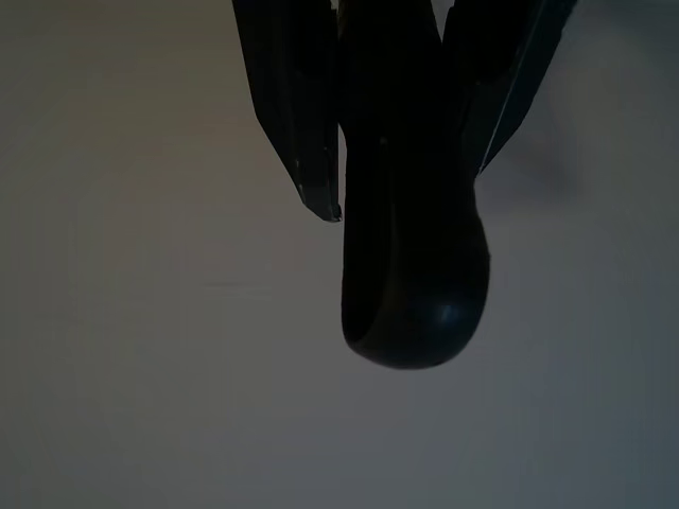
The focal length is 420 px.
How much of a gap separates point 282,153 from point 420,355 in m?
0.04

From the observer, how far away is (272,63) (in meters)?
0.06

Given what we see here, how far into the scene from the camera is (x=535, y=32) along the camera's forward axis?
6.1 cm

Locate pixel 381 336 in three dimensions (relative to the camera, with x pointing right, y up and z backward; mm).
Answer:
(6, -11, -63)

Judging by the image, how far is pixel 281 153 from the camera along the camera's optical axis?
0.251ft

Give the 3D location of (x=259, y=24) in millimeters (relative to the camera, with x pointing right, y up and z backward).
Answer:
(-11, 33, -59)

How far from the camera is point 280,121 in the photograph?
71mm

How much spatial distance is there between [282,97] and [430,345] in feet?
0.15

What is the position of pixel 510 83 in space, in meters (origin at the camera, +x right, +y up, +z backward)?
(0.027, 0.028, -0.066)

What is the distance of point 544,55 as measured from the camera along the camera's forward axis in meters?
0.06

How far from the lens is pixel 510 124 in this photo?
72 millimetres

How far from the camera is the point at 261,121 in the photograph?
0.07 metres

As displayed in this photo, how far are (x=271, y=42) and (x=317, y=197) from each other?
0.106ft

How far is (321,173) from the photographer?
0.08 meters

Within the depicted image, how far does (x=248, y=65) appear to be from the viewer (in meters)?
0.07
